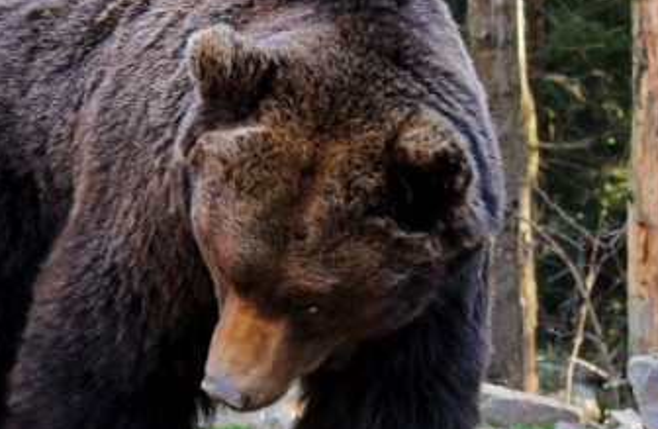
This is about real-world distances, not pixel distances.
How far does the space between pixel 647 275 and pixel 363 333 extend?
7116 mm

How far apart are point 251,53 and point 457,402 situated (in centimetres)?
136

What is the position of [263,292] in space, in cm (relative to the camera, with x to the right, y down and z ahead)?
(-17, 21, 483)

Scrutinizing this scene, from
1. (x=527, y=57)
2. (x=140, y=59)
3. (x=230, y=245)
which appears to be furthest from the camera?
(x=527, y=57)

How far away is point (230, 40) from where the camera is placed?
16.3 ft

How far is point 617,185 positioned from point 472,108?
50.1ft

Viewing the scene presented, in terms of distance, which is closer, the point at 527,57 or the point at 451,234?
the point at 451,234

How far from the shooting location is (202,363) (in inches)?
217

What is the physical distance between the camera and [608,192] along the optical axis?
793 inches

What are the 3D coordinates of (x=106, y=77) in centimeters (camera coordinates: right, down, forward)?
(-75, -46, 612)

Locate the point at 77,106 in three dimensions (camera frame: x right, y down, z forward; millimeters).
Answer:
(-870, -373, 6244)

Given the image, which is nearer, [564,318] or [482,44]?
[482,44]

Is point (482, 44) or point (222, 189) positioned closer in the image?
point (222, 189)

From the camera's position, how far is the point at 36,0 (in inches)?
267

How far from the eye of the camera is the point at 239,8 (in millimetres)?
5761

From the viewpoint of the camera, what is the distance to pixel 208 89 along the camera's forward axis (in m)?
5.02

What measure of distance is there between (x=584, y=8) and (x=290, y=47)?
1494 centimetres

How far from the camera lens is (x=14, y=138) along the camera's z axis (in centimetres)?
643

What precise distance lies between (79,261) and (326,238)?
1074 mm

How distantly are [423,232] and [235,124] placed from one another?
594 mm

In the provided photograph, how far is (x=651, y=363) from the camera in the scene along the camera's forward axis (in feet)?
26.5

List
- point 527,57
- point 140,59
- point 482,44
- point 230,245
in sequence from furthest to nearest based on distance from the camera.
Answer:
point 527,57, point 482,44, point 140,59, point 230,245

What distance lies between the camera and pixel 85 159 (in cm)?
590
